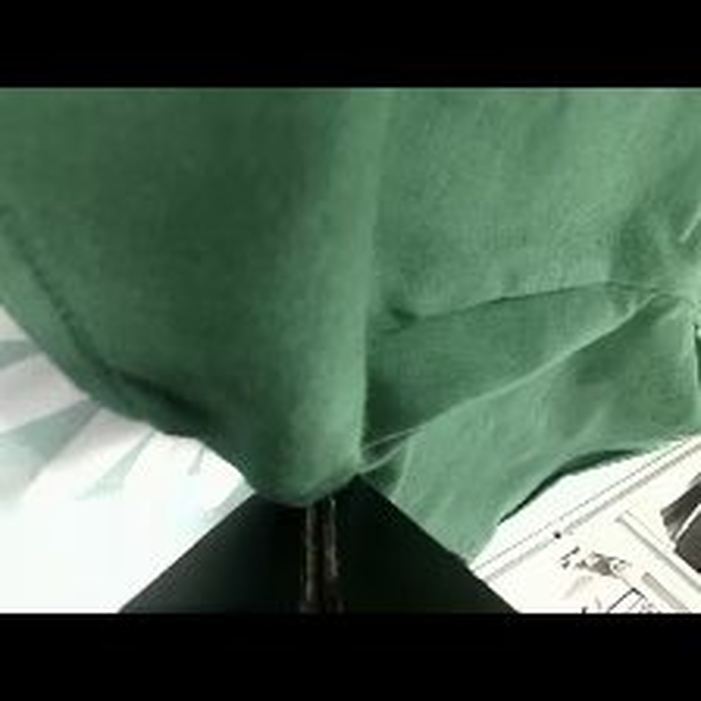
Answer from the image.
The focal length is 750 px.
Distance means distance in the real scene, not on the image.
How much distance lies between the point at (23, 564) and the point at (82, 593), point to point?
2.1 cm

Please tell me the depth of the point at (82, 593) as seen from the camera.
15.8 cm

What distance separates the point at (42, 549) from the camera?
14.1 cm

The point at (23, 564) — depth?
14.1 cm

